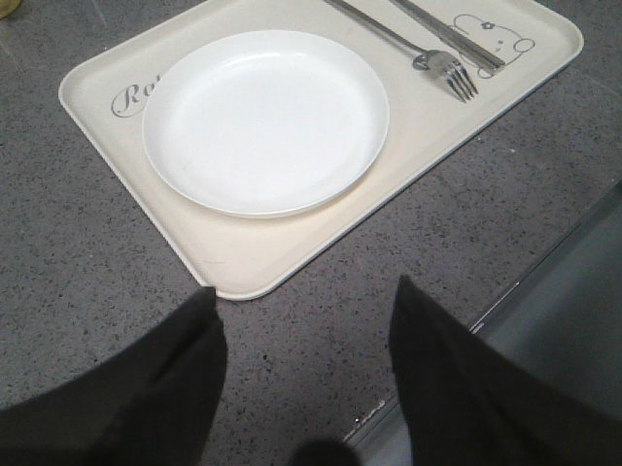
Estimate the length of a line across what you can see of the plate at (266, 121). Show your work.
Actual span ≈ 18.3 cm
Edges: (143, 123), (388, 123)
Apparent span = 388 - 143 = 245 px
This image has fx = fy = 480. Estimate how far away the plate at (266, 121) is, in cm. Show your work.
Distance = focal length · actual span / apparent span = 480 · 18.3 / 245 = 35.9 cm
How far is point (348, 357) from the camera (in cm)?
27.7
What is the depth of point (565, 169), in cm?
34.0
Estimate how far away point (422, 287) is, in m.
0.297
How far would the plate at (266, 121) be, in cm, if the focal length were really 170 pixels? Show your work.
Distance = focal length · actual span / apparent span = 170 · 18.3 / 245 = 12.7 cm
